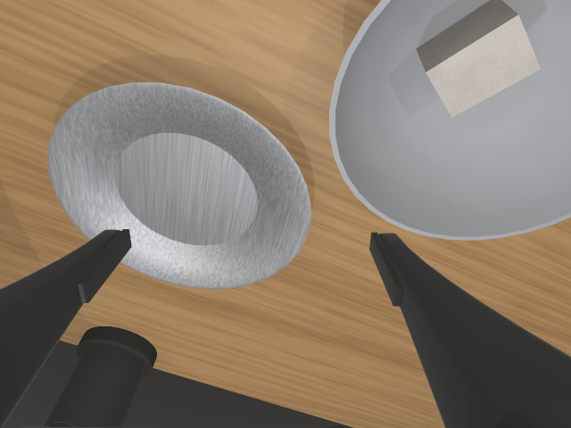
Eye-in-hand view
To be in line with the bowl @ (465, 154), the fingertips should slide 12.5 cm right.
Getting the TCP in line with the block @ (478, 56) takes 10.0 cm right and 5.3 cm up.
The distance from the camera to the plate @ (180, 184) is 29.6 cm.
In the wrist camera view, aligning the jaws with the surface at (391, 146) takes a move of 7.6 cm right and 0.0 cm up.
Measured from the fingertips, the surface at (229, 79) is 14.8 cm away.
